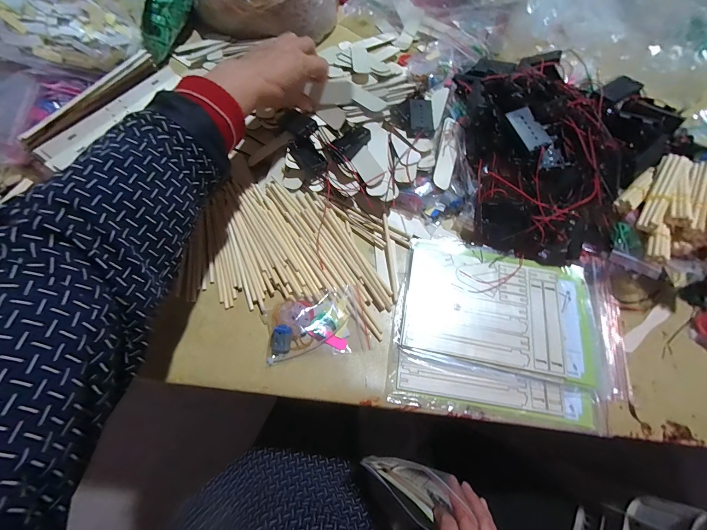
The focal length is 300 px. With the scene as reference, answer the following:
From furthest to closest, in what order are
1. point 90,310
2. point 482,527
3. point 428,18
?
point 428,18, point 482,527, point 90,310

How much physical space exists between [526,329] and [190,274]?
413mm

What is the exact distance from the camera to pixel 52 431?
168 mm

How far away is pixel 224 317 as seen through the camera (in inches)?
14.29

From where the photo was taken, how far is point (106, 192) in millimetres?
223

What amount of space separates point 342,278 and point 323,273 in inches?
0.98

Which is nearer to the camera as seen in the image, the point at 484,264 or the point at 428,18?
the point at 484,264

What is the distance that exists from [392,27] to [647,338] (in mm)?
669

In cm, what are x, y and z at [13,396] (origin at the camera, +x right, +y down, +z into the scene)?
(-17.5, 6.8, 15.5)

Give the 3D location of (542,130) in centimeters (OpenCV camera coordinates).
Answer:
(21.9, -15.6, 34.9)

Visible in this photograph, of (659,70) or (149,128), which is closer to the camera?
(149,128)

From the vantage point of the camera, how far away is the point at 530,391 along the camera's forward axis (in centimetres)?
32.8

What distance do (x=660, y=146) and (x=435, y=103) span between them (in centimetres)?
28.4

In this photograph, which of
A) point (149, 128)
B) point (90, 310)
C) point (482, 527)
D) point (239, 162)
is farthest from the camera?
point (239, 162)

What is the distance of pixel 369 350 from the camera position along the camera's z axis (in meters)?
0.349

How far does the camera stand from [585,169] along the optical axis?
0.360 metres

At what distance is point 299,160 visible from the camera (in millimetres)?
414

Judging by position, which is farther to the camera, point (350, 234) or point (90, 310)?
point (350, 234)

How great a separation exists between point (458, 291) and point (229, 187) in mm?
338

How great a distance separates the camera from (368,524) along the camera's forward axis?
0.403 meters

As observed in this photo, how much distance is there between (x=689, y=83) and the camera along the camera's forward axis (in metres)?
0.496

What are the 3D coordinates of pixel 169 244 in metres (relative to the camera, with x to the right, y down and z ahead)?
(-0.160, -0.017, 0.262)

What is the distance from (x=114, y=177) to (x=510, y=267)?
1.364ft
